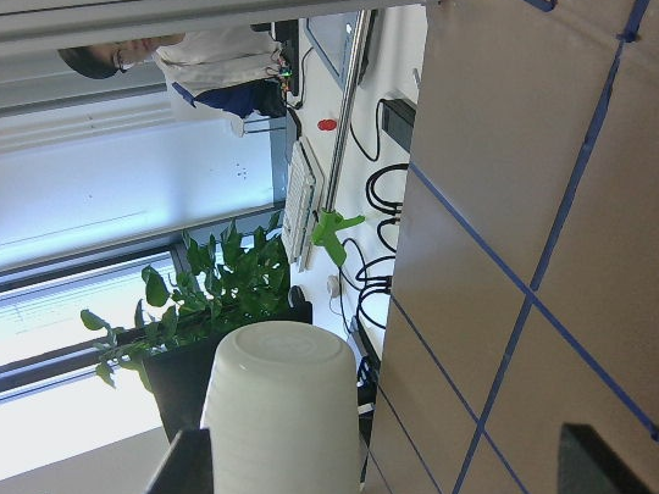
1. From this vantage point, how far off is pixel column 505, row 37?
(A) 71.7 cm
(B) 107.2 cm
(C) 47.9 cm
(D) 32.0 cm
(C)
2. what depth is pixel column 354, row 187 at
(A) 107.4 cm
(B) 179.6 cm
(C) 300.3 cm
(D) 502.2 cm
(A)
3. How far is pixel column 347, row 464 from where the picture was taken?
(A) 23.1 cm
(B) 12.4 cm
(A)
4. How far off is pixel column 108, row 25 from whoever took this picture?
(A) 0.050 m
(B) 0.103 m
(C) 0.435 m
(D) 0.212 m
(C)
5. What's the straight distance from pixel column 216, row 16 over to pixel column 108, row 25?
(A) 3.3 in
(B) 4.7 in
(A)
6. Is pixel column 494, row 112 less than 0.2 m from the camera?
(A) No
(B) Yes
(A)
